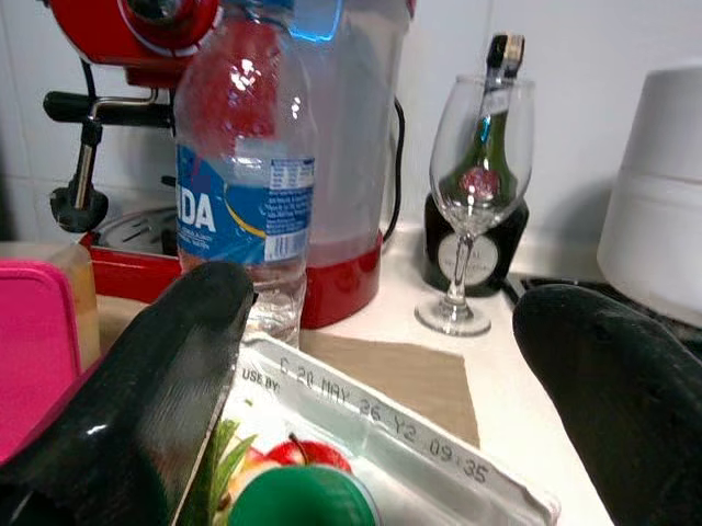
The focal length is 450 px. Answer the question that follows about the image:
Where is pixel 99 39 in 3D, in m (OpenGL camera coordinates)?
(-0.167, 0.150, -0.299)

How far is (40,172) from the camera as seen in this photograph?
0.56 m

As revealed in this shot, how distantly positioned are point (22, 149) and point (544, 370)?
663 millimetres

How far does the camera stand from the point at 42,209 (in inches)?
22.87

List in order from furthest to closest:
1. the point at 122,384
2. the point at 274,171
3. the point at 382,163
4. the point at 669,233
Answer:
1. the point at 382,163
2. the point at 669,233
3. the point at 274,171
4. the point at 122,384

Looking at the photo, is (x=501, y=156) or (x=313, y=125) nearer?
(x=313, y=125)

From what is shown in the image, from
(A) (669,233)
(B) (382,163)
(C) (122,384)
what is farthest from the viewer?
(B) (382,163)

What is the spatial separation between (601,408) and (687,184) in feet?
0.93

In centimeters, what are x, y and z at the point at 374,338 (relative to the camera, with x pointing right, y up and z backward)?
(2.2, -6.1, -35.5)

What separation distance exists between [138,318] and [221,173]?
12.2 centimetres

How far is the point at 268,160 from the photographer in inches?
7.30

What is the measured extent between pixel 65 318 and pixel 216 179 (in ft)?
0.33

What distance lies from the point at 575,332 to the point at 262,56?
6.51 inches

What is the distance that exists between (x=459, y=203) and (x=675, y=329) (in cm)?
17.6

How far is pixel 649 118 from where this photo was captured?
1.012 feet

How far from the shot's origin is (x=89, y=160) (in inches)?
14.22

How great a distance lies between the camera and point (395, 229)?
515mm

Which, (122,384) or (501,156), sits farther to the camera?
(501,156)

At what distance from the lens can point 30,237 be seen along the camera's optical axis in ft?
1.95

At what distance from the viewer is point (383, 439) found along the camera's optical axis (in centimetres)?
12.4

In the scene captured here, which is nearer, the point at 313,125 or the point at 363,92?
the point at 313,125

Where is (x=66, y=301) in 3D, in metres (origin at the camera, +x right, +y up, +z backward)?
(-0.129, -0.019, -0.204)

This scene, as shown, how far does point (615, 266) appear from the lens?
0.33 m
